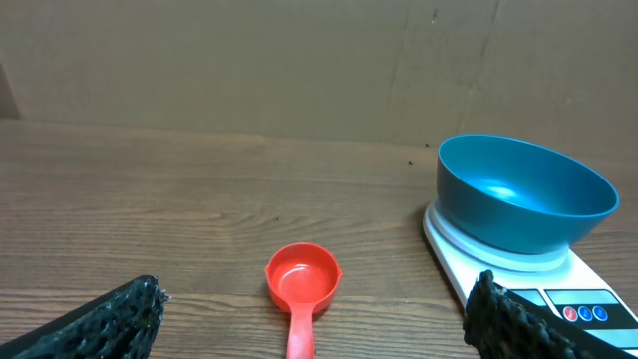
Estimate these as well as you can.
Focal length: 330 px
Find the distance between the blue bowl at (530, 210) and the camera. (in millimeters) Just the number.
269

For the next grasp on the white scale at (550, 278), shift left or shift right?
right

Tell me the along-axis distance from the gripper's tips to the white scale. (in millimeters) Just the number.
167

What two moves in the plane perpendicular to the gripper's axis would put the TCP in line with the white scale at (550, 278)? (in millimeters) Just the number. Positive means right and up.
224, -150

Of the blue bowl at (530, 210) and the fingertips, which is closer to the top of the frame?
the blue bowl at (530, 210)

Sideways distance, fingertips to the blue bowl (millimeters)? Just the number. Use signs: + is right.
177

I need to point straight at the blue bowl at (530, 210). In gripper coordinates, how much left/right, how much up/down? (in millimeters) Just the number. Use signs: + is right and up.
177, -70

